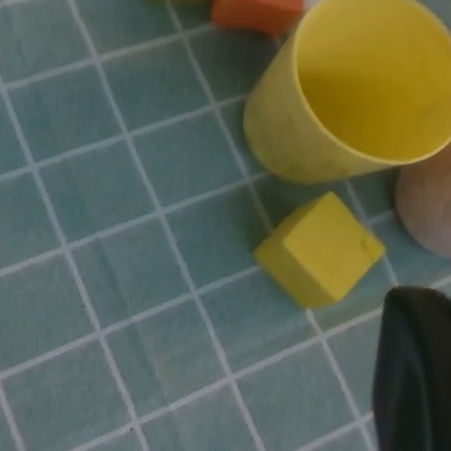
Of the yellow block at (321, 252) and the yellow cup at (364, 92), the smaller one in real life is the yellow block.
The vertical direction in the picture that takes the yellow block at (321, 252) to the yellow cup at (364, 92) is up.
